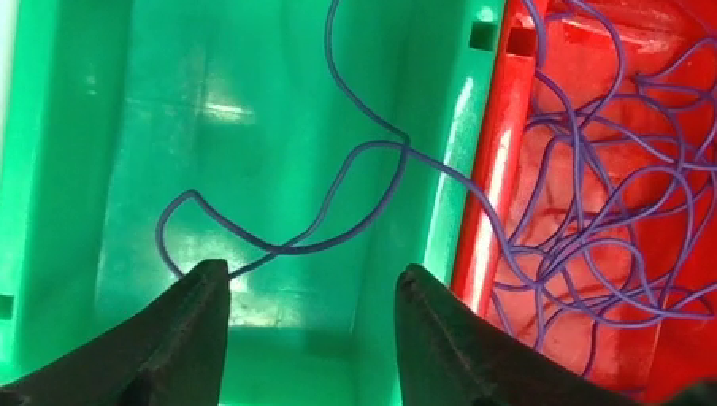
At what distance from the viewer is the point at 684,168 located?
258mm

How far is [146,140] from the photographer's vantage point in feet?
0.802

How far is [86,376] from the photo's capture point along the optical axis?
0.271 ft

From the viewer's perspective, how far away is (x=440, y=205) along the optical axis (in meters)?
0.183

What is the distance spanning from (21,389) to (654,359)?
256 mm

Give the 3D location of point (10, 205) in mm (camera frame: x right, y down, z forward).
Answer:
(-89, 1, 170)

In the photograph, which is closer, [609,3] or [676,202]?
[609,3]

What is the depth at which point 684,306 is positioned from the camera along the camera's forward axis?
0.841ft

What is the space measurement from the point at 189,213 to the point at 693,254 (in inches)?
7.37

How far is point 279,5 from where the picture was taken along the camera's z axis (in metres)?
0.243

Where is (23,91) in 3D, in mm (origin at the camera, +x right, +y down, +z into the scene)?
(-84, -28, 166)

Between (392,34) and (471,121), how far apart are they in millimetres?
79

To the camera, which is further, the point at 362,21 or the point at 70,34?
the point at 362,21

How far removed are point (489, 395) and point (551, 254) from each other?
19.3 centimetres

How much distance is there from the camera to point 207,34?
9.51 inches

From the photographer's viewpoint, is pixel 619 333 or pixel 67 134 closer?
pixel 67 134

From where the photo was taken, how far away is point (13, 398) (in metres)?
0.074

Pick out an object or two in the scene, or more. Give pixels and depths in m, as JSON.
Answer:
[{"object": "green bin", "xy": [135, 45], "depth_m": 0.239}]
